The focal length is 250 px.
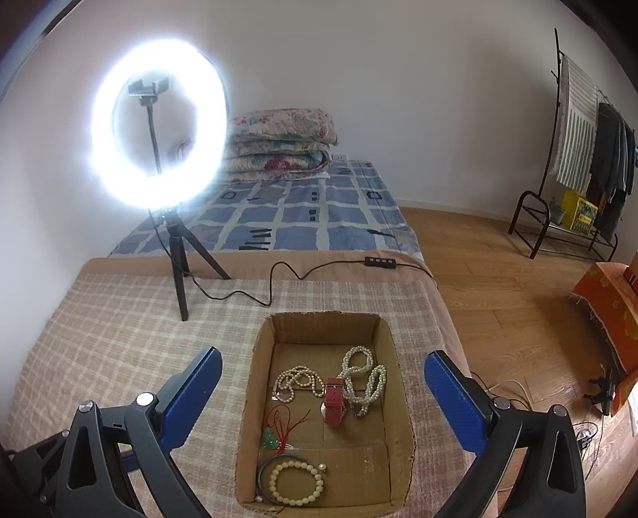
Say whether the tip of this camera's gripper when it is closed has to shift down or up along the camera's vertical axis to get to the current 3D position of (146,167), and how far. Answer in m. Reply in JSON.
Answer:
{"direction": "up", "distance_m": 0.218}

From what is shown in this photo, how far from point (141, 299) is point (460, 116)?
5.974ft

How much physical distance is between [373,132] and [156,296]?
4.682 feet

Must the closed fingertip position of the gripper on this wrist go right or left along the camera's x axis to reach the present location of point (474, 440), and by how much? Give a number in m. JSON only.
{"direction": "right", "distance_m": 0.050}

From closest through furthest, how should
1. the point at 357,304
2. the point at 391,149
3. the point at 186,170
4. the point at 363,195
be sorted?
the point at 186,170 < the point at 357,304 < the point at 363,195 < the point at 391,149

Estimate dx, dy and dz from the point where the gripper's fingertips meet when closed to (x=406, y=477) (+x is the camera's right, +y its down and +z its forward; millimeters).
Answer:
(85, 165, 45)

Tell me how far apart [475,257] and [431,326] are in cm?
101.5

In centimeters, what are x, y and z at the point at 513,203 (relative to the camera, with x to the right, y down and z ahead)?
(153.1, -58.6, 144.4)

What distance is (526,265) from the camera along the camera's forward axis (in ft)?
3.588

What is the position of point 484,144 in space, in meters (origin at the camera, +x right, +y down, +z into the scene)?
(1.119, -0.906, 1.218)

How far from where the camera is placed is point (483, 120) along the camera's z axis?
110.8cm

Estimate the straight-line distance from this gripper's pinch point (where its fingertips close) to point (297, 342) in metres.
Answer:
0.248

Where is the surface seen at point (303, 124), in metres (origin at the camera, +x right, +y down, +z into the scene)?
(-0.071, -0.615, 0.852)

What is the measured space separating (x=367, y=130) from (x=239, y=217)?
1.034 metres

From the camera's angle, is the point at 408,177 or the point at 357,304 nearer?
the point at 357,304

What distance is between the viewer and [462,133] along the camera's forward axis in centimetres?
120.4

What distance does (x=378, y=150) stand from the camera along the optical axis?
53.75 inches

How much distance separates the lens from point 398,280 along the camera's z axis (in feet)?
1.609

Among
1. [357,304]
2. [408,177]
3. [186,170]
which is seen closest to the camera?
[186,170]

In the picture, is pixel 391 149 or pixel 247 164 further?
pixel 391 149

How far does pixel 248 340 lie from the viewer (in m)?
0.376

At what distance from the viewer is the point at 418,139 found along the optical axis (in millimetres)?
1287

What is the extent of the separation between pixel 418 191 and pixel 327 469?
1.665m

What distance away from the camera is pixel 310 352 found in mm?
356

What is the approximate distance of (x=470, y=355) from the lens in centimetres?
69.8

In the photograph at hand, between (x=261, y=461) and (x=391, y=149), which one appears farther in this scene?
(x=391, y=149)

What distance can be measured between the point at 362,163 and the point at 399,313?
116.3 centimetres
